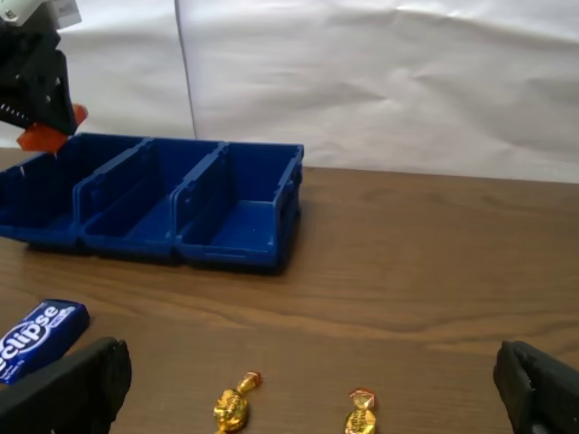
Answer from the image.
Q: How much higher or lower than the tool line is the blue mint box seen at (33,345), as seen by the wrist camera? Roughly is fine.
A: 14 centimetres down
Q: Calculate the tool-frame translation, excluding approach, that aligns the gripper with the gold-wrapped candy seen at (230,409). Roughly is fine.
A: 6 centimetres to the left, 16 centimetres down
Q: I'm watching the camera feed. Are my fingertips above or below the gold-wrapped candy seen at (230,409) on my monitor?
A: above
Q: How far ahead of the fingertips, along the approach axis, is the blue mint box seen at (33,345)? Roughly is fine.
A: 13 centimetres
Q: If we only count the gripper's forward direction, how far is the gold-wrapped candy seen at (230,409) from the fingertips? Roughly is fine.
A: 9 centimetres
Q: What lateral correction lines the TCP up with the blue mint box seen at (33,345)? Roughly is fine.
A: 21 centimetres to the left
